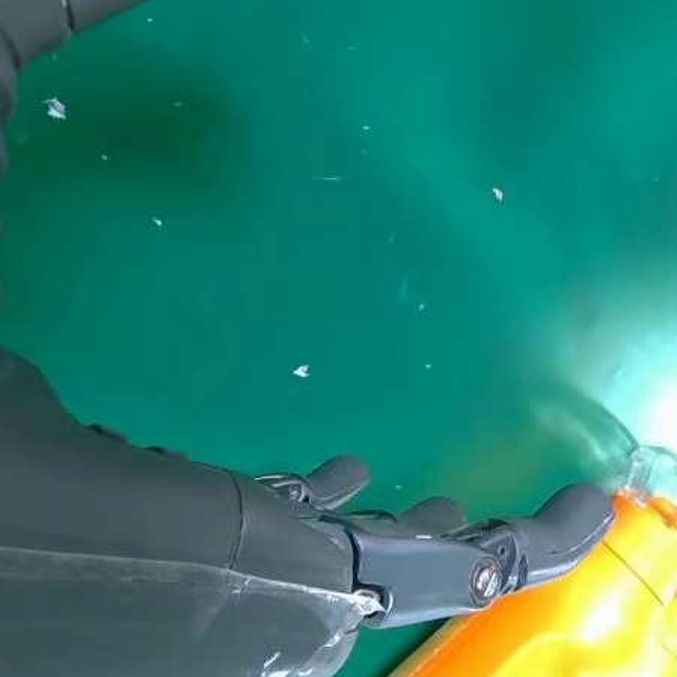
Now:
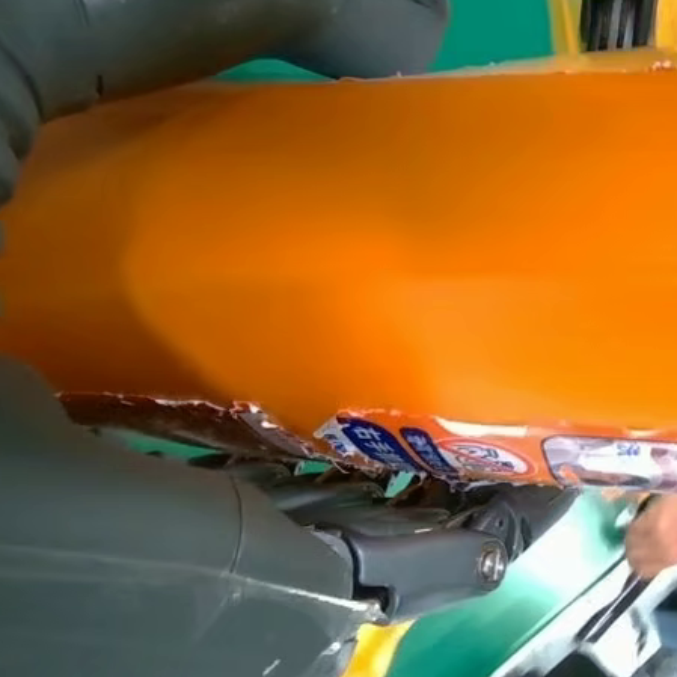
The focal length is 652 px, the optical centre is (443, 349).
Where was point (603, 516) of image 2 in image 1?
out of view
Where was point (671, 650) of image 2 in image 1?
out of view
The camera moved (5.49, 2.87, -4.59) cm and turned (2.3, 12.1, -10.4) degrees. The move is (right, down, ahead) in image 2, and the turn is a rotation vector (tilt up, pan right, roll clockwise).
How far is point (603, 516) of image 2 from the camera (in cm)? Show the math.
Same point in image 1: out of view, so can't triangulate
Depth by eye ≈ 66.6 cm
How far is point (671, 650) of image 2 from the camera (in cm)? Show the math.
Same point in image 1: out of view, so can't triangulate
Depth by eye ≈ 106.7 cm
